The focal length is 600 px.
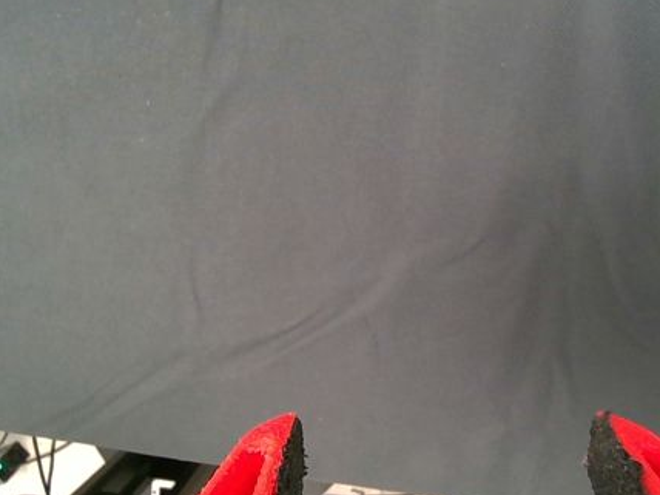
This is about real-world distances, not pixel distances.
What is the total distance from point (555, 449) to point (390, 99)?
183mm

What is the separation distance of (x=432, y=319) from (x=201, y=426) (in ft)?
0.416

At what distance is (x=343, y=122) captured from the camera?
23.7 cm

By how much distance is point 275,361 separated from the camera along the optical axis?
0.277 meters

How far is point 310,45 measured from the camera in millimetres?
229

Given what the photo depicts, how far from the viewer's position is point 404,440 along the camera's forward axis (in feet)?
0.931

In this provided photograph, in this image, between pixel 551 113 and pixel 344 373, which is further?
pixel 344 373

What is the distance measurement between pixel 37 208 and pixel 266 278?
0.326 ft

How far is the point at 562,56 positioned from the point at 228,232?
0.490ft

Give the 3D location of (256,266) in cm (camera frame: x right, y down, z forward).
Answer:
(-3.1, 0.8, 26.2)

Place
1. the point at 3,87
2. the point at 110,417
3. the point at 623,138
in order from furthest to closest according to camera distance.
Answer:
1. the point at 110,417
2. the point at 3,87
3. the point at 623,138

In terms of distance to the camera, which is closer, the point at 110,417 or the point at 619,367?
the point at 619,367

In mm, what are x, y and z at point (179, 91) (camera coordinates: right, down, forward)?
(-57, -59, 241)

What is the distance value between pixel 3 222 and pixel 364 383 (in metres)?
0.171

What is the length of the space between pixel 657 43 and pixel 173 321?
9.01 inches

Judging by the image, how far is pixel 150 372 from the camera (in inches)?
11.31

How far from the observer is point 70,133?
0.827ft

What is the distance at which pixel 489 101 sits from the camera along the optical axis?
22.6 centimetres

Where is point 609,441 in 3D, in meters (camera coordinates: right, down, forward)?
(0.042, 0.029, 0.083)

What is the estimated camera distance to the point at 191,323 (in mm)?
276

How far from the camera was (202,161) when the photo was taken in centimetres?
24.9

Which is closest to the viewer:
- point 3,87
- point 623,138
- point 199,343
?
point 623,138

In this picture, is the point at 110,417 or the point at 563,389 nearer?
the point at 563,389
